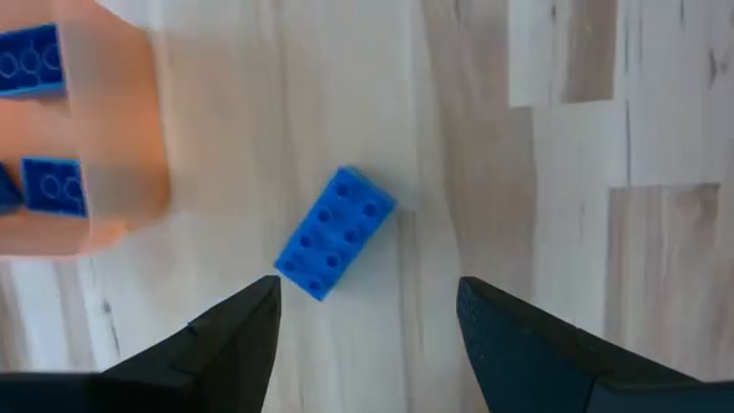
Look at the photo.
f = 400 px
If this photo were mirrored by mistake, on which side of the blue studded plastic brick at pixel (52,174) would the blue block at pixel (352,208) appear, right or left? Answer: Left.
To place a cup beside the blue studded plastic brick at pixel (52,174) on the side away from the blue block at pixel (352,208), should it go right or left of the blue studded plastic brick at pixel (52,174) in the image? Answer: Left.
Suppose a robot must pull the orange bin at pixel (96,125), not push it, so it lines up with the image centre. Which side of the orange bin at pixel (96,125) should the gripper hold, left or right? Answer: Right.
